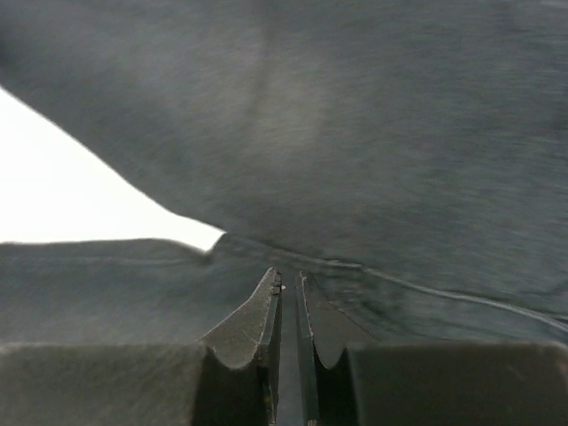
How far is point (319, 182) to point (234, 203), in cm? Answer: 5.4 cm
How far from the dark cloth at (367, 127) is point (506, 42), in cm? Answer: 8.9 cm
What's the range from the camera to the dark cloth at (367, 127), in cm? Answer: 23.6 cm
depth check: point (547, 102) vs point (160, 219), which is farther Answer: point (160, 219)
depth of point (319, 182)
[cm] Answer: 23.7 cm
